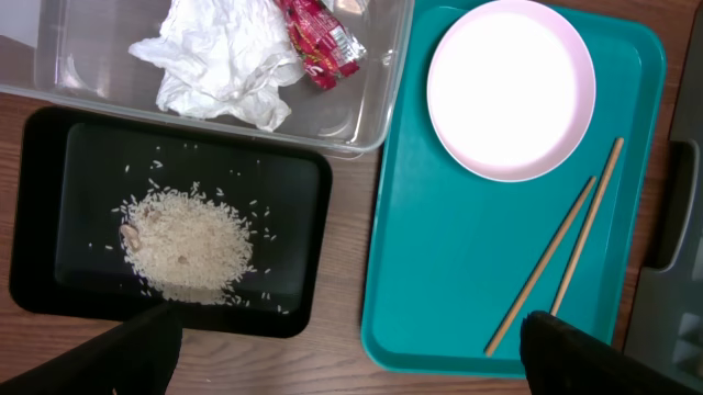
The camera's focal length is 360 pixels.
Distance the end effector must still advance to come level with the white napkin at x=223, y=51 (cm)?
28.6 centimetres

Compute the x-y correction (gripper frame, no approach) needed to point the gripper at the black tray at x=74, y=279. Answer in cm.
left 28.4 centimetres / down 16.0 centimetres

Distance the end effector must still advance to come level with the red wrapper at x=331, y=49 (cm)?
29.8 centimetres

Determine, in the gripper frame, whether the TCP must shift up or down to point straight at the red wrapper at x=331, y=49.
up

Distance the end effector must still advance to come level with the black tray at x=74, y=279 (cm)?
21.5 centimetres

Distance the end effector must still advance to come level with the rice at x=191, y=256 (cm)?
23.4 centimetres

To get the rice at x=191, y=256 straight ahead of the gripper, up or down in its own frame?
down

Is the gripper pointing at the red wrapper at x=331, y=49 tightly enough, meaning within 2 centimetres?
no

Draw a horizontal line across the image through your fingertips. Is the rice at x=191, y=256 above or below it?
above

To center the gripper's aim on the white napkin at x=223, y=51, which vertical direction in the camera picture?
up

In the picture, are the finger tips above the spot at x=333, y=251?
no

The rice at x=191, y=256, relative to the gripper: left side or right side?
left

